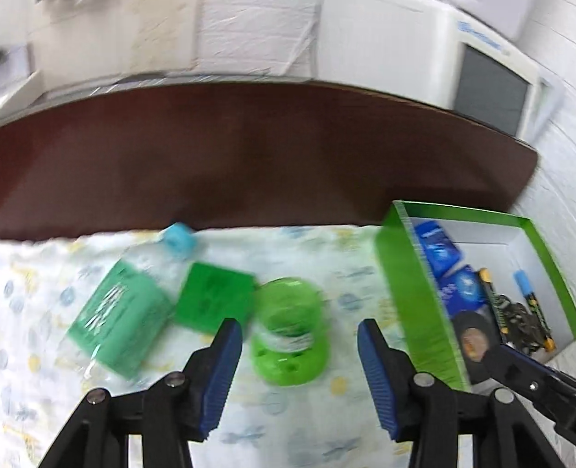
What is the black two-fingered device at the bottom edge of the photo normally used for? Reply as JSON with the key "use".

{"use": "gripping and picking up objects"}

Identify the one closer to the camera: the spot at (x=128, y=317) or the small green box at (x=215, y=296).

the spot at (x=128, y=317)

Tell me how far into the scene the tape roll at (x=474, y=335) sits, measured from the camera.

approximately 214 mm

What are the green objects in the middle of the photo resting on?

The green objects are resting on a pale surface with a floral-looking pattern.

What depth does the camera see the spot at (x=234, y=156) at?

approximately 212 mm

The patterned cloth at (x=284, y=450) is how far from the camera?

approximately 167 mm

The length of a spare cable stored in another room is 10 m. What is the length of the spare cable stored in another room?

The spare cable is 10 m long.

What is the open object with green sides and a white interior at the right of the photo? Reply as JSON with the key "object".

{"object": "box"}

